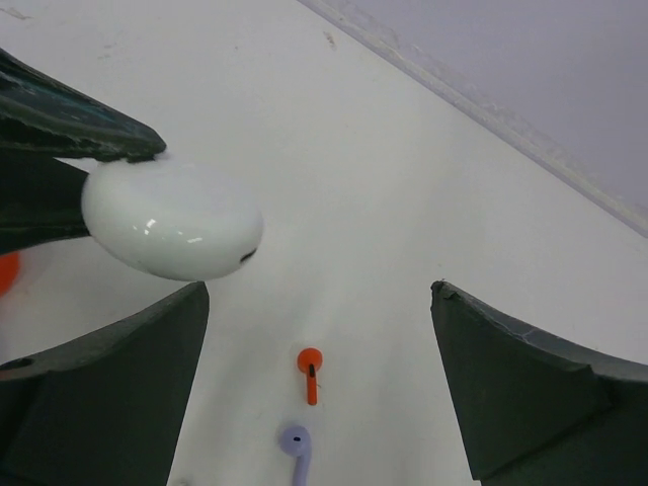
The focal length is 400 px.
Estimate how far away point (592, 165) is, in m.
0.471
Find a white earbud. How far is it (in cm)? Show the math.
Position in the image: (178, 222)
Edges: (82, 201), (261, 237)
Size in pixels = √((261 - 82)² + (237 - 201)²) = 183 px
Real size ≈ 4.5 cm
Distance = focal length · real size / size in pixels = 400 · 4.5 / 183 = 9.8 cm
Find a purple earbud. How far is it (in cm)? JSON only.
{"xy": [296, 437], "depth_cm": 21.2}
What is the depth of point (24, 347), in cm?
19.3
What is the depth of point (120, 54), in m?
0.316
